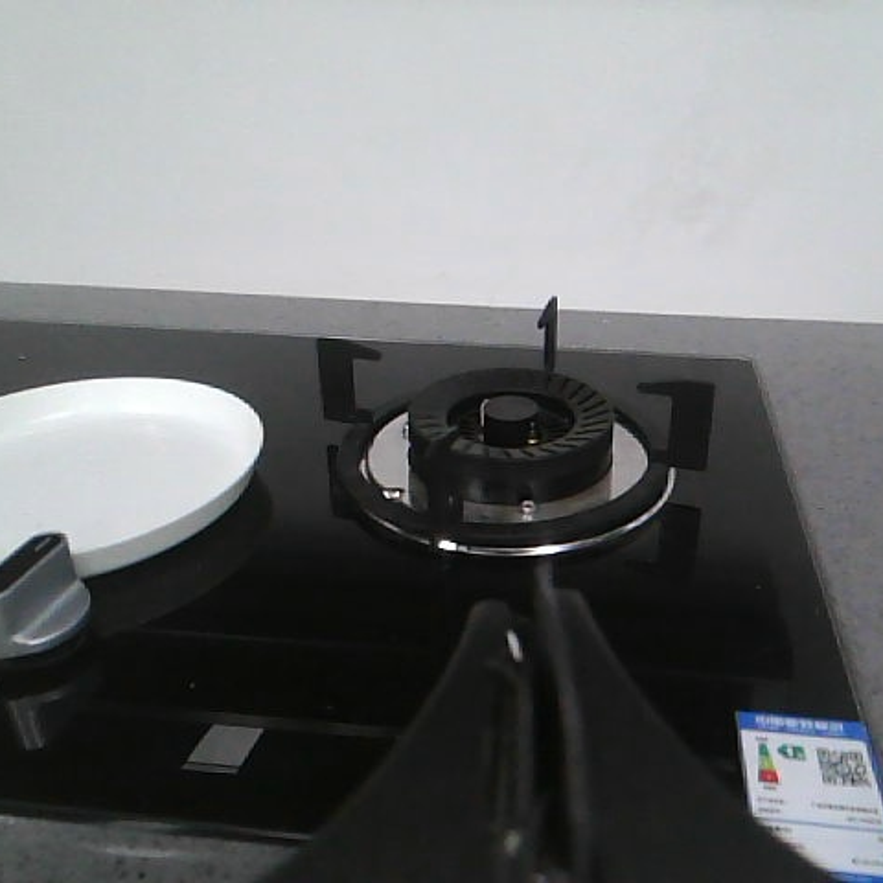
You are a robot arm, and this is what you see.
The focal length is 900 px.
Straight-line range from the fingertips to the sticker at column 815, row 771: 23.1 cm.
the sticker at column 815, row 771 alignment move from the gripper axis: Right: 9.8 cm and down: 14.7 cm.
